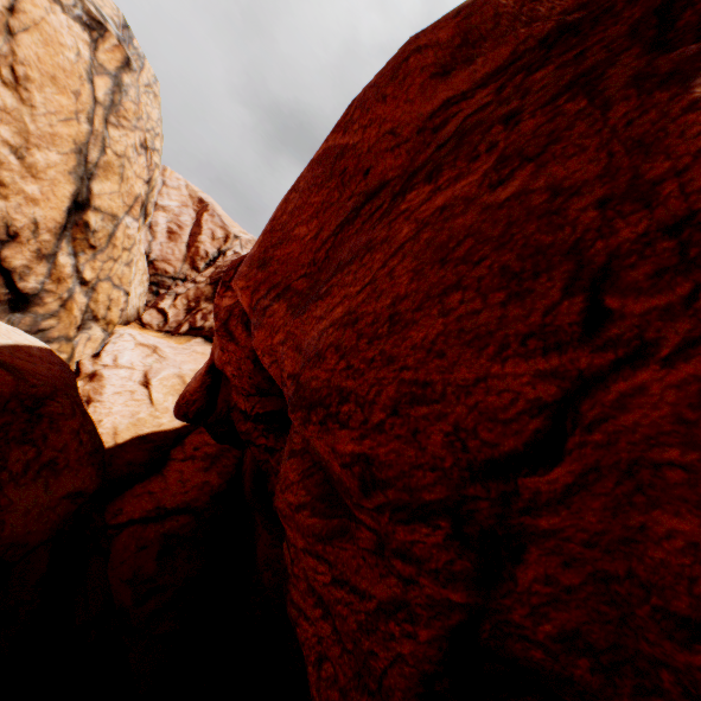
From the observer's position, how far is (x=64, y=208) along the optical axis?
1750 cm

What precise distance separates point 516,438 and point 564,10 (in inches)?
189

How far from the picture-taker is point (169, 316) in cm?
2763

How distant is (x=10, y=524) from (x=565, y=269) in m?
8.18

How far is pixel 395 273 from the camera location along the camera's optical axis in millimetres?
3698

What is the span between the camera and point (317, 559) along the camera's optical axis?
4695mm

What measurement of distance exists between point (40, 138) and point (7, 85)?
1936 millimetres

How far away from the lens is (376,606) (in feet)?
12.8

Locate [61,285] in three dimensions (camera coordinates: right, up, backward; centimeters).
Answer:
(-1407, 317, -1851)

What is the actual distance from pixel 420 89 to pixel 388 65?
664mm

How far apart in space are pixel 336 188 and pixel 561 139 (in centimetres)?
264

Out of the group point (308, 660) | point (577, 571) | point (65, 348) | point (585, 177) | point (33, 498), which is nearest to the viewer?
point (577, 571)

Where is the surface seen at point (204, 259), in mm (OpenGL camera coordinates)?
(-13950, 8735, -36417)

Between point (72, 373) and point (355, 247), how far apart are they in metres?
5.64

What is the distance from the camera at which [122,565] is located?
639 inches

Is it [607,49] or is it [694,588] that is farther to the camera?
[607,49]

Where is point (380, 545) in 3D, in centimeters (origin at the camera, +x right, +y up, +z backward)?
(30, -196, -380)

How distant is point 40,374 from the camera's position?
5786 millimetres

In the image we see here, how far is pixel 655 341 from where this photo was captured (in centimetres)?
241

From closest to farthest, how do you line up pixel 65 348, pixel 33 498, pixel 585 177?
pixel 585 177, pixel 33 498, pixel 65 348

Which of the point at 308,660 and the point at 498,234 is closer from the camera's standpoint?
the point at 498,234

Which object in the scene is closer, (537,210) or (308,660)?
(537,210)

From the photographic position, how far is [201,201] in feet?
134
